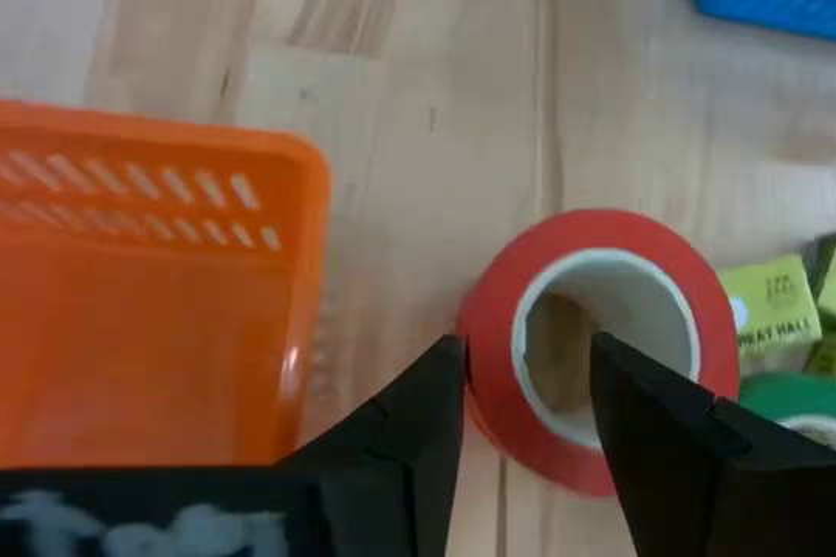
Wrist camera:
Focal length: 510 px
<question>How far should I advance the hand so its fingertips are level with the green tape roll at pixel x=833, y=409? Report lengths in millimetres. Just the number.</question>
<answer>22</answer>
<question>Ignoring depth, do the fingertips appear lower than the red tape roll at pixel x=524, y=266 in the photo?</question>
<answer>yes</answer>
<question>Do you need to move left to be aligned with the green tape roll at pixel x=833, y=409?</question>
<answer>no</answer>
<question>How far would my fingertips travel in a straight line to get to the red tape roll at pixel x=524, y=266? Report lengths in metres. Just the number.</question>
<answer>0.022</answer>
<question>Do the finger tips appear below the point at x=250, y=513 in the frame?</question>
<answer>no</answer>
